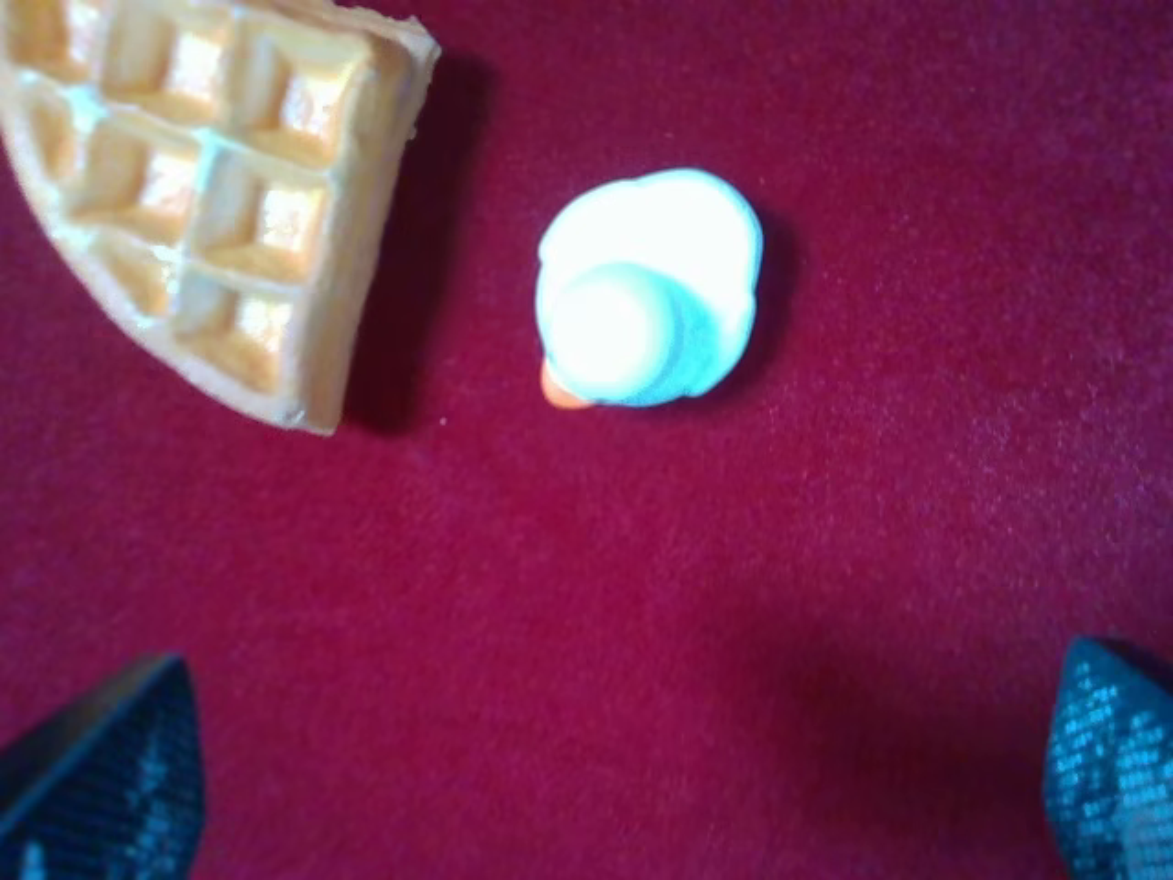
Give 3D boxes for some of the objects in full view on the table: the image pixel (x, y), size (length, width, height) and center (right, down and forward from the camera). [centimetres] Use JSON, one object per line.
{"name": "white rubber duck", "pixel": [646, 286], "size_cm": [4.4, 4.4, 4.2], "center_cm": [1.2, -3.0, 22.1]}

